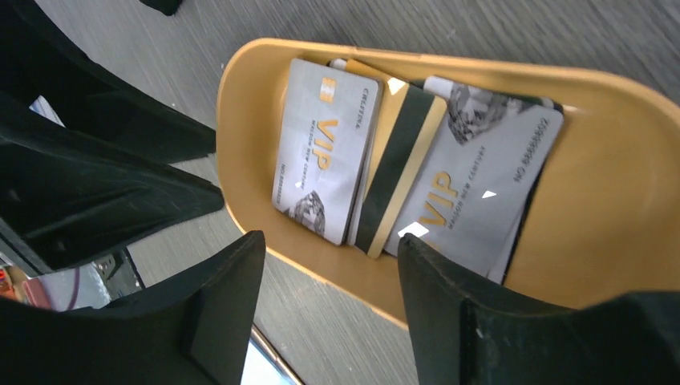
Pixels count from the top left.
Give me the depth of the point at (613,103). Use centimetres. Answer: About 10.9 centimetres.
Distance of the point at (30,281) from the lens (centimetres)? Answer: About 70.7 centimetres.
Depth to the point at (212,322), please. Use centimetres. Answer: About 8.6 centimetres.
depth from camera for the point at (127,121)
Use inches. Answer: About 7.3 inches.
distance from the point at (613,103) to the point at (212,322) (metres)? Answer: About 0.136 metres.
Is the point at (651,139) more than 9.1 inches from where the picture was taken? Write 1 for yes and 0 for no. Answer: 0
